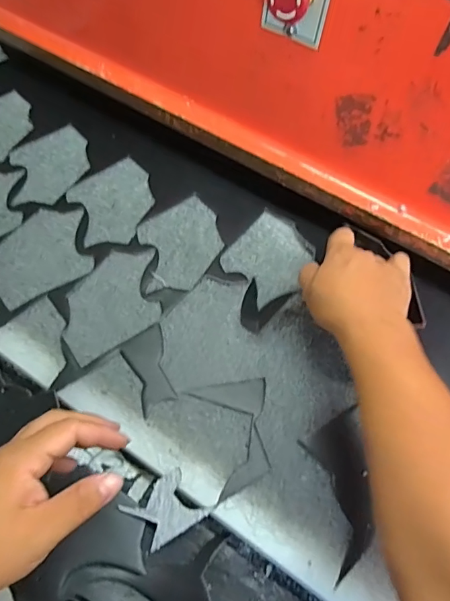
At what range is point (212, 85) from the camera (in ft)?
1.668

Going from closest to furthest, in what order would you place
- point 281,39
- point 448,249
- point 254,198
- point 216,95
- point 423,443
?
1. point 423,443
2. point 281,39
3. point 448,249
4. point 216,95
5. point 254,198

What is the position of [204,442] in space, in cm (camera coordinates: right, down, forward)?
(-1.9, 13.2, 41.8)

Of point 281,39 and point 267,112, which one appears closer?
point 281,39

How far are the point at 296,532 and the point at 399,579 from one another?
0.121 m

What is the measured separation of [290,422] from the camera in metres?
0.433

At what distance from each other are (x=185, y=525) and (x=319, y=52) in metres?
0.439

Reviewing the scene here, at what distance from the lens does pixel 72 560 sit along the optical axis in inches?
15.01

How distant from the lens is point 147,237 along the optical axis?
20.74 inches

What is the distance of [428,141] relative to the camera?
0.415 m

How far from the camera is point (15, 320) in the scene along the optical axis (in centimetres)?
46.3

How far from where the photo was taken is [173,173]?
0.579m

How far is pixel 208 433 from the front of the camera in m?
0.422

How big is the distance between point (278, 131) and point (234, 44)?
98mm

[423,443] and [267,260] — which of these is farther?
[267,260]

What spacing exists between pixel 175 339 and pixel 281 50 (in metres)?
0.302

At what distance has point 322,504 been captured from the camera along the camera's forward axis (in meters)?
0.399

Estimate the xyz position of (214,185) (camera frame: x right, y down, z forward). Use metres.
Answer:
(-0.013, -0.149, 0.580)

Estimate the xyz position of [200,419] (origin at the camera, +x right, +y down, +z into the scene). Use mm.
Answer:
(-24, 113, 427)

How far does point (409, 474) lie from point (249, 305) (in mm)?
245

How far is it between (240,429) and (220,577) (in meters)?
0.125

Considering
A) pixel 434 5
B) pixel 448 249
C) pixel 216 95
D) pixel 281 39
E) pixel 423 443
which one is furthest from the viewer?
pixel 216 95

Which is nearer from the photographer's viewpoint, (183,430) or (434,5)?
(434,5)
